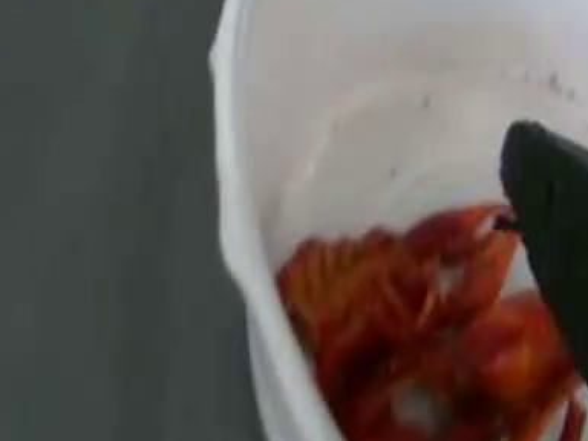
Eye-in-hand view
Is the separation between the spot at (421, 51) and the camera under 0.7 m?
Yes.

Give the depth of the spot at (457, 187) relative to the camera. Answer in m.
Around 0.290 m.

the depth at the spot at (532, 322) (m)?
Around 0.237 m.

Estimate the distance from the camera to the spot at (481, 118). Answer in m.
Around 0.303 m.

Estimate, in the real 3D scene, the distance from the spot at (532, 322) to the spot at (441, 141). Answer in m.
Around 0.079 m.

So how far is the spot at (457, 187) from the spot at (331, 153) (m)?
Around 0.048 m.

